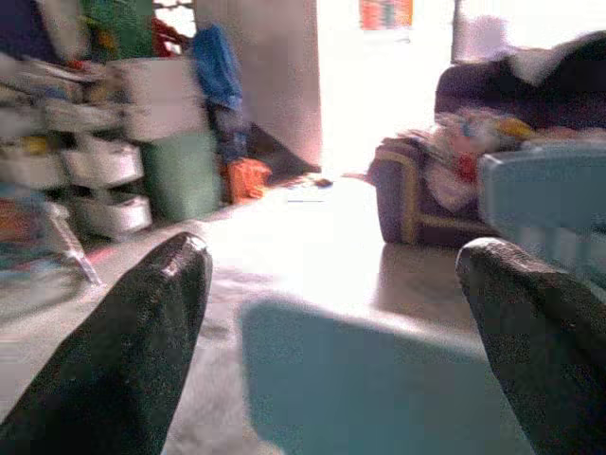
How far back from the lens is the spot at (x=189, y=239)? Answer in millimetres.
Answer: It's 100 mm away.
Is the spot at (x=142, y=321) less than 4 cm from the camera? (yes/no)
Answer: no
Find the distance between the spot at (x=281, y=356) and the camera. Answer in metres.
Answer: 0.442 m or so.
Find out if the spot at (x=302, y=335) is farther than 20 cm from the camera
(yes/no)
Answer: yes
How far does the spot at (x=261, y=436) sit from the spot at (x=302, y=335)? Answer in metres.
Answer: The distance is about 0.167 m.
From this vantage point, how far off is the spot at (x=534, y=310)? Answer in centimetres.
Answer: I'd estimate 7.2 cm.
